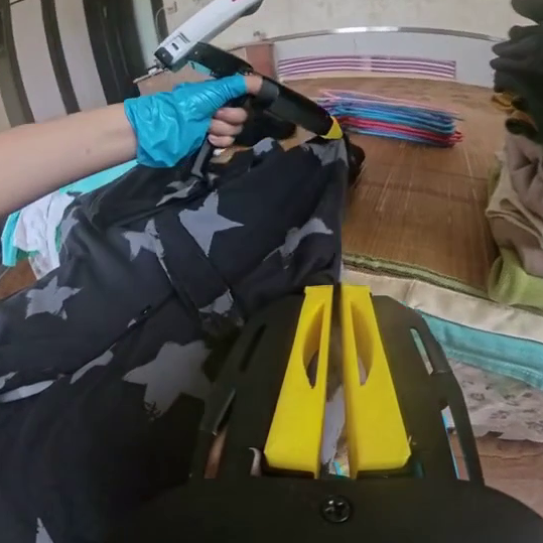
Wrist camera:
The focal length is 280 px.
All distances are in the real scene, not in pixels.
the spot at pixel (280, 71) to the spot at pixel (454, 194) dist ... 2073 mm
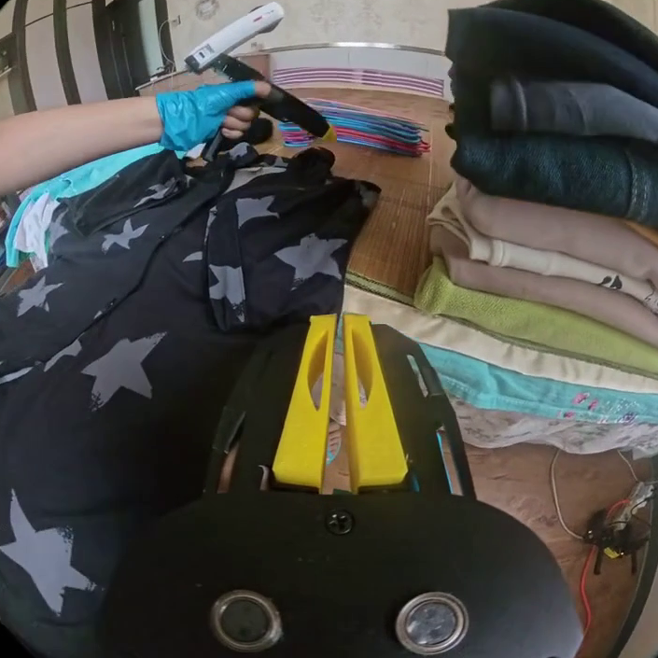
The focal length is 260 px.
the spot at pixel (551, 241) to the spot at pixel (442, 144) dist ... 627 mm
